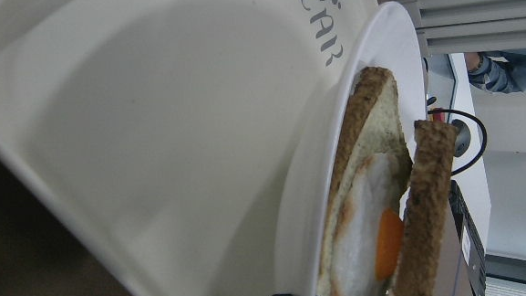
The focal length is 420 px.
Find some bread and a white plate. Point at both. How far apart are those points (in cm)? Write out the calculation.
Bread: at (414, 280), depth ≈ 16.0 cm
White plate: at (296, 231), depth ≈ 14.8 cm
Difference across the image ≈ 5.1 cm
Depth difference = 16.0 - 14.8 = 1.2 cm
Straight-line distance = sqrt(difference across the image^2 + depth difference^2) = sqrt(5.1^2 + 1.2^2) = 5.2 cm
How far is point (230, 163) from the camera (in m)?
0.202
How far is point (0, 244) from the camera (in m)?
0.121
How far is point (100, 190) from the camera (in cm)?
14.4
